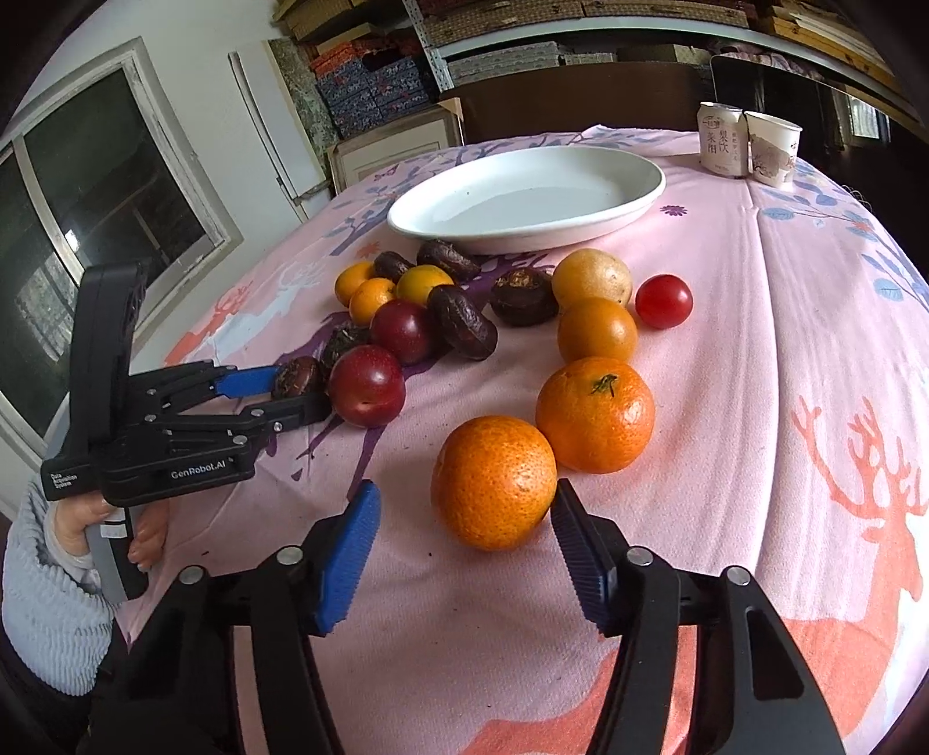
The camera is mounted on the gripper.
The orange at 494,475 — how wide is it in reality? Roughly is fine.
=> 4 cm
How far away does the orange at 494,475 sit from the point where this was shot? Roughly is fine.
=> 10 cm
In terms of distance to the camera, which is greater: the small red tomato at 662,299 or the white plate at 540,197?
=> The white plate
